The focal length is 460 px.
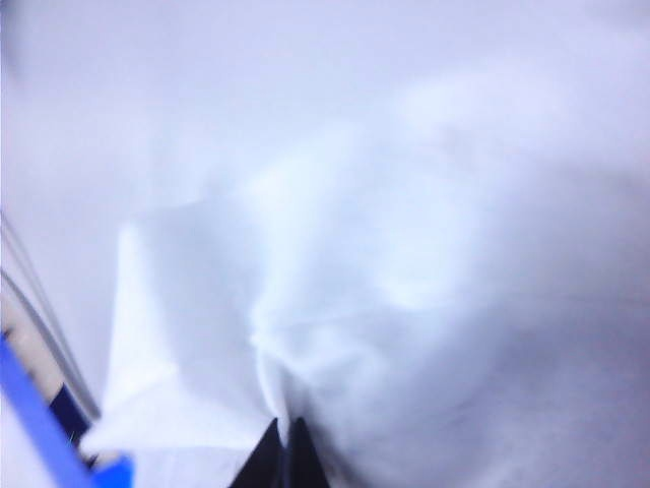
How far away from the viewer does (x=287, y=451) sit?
8.3cm
